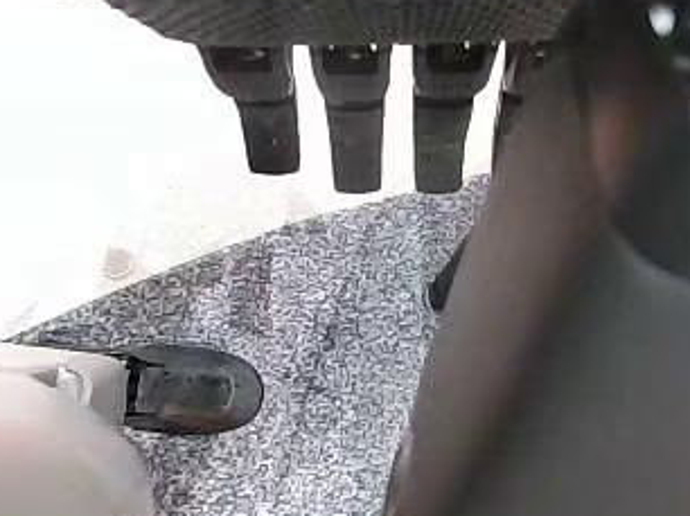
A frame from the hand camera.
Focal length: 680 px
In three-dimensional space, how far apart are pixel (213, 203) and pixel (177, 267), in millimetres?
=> 66 millimetres.
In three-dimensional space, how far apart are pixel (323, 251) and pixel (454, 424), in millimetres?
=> 587 millimetres.
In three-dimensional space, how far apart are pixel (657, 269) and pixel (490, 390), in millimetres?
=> 18 millimetres.
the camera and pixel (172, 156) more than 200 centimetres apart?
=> No.
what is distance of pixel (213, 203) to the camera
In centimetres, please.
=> 63.5 centimetres.
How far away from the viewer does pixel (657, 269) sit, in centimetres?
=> 4.3 centimetres.
